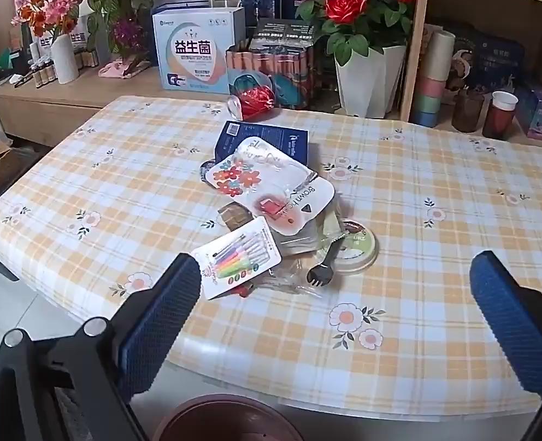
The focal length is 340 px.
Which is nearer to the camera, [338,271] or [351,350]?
[351,350]

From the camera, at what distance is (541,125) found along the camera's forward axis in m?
0.618

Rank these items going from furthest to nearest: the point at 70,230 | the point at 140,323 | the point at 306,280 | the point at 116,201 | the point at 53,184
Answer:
the point at 53,184
the point at 116,201
the point at 70,230
the point at 306,280
the point at 140,323

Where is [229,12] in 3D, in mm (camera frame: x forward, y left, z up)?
(715, 123, 499)

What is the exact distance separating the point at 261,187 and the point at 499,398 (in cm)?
39.7

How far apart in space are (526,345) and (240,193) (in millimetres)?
406

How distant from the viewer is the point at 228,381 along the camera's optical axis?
34.1cm

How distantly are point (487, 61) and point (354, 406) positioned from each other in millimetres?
910

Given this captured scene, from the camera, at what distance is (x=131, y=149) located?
656 millimetres

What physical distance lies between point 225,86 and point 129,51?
51.9 cm

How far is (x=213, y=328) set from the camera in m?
0.374

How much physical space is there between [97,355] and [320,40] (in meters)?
0.856

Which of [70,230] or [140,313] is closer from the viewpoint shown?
[140,313]

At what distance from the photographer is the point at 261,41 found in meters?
0.802

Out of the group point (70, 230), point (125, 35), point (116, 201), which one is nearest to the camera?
point (70, 230)

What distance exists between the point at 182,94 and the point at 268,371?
2.672 feet

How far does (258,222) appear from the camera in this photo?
16.49 inches

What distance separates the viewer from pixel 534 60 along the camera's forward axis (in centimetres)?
68.4

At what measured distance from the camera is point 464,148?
59.6cm

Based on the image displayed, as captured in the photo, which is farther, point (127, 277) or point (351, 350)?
point (127, 277)

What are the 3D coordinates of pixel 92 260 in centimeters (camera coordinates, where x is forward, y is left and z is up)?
(45.0, 26.7, -6.9)

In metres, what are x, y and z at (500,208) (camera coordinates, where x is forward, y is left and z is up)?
(0.467, -0.378, 0.008)

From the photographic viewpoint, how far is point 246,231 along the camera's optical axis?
0.419m
